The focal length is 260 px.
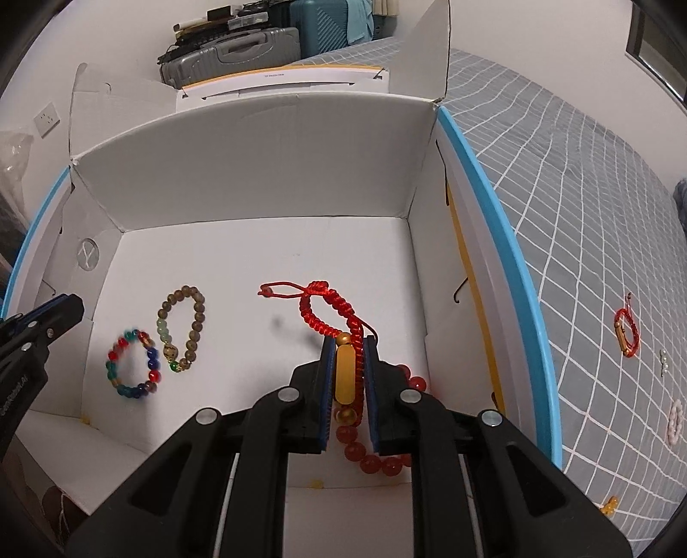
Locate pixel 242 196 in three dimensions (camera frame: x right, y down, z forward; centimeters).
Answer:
(-9.4, -7.2, 20.7)

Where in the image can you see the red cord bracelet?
(331, 313)

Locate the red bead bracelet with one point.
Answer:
(378,455)

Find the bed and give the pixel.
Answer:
(601, 215)

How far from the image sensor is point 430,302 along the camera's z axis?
7.10 inches

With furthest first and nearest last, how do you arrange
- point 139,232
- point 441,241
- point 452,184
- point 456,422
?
point 139,232, point 441,241, point 452,184, point 456,422

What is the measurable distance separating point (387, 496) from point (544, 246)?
29.2 cm

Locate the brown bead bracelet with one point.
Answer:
(183,331)

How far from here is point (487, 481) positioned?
4.6cm

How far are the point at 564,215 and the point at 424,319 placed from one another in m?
0.30

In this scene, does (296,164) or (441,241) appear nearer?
(441,241)

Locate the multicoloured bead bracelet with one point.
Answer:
[134,364]

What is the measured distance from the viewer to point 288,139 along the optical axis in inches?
6.42

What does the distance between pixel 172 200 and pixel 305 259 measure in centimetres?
14.2

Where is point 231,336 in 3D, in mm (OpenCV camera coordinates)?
(-88, 42, 178)

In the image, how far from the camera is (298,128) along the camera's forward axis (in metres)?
0.16

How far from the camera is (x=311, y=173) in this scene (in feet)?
0.63

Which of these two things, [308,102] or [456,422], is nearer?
[456,422]

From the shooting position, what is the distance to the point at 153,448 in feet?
0.42

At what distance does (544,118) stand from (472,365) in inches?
32.87

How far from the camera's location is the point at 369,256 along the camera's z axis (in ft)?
0.71

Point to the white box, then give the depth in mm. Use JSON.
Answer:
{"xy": [258, 172], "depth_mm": 186}

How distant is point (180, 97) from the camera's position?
0.934 feet
